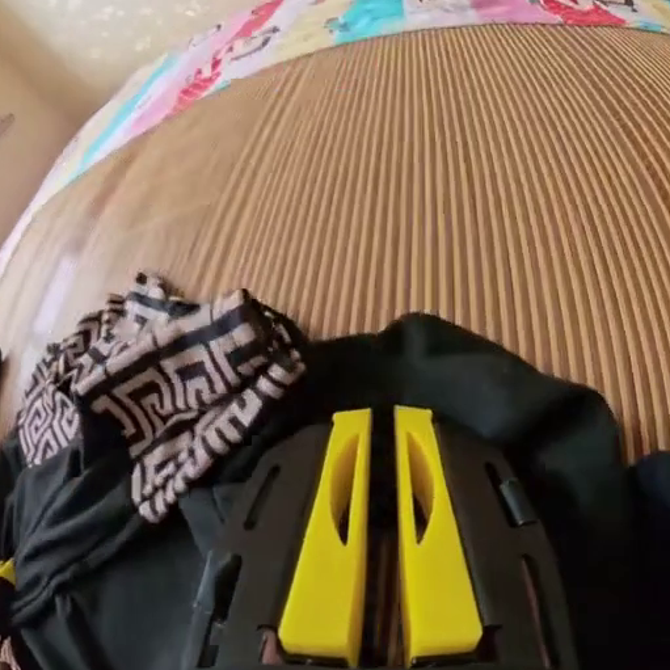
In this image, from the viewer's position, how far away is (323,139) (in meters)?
0.303

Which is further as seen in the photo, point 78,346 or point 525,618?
point 78,346

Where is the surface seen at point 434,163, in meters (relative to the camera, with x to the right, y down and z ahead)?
(0.064, -0.121, 0.241)

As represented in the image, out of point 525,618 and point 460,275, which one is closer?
point 525,618

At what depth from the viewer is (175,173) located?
1.290ft

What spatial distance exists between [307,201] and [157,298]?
125 mm

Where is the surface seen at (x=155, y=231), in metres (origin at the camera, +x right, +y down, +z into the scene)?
(-0.173, -0.106, 0.341)

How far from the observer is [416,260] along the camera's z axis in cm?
20.2

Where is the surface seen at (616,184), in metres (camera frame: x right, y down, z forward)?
(0.167, -0.105, 0.182)

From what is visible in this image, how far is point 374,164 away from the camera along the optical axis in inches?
10.24

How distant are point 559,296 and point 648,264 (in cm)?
5.9

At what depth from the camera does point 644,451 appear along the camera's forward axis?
11.2cm

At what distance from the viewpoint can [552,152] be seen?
0.212 metres

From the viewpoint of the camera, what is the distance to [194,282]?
0.271 metres

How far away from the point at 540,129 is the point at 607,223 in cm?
10.4

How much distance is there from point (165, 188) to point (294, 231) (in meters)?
0.226

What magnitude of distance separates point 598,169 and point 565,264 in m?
0.090

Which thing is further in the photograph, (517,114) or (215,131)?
(215,131)

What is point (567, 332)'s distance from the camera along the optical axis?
15.2 centimetres

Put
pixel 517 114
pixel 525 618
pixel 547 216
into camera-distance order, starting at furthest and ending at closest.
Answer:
pixel 517 114, pixel 547 216, pixel 525 618

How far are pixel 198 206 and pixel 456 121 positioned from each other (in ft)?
0.744

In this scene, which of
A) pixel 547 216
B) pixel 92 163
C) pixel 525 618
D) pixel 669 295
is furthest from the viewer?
pixel 92 163

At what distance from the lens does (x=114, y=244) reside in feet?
1.227
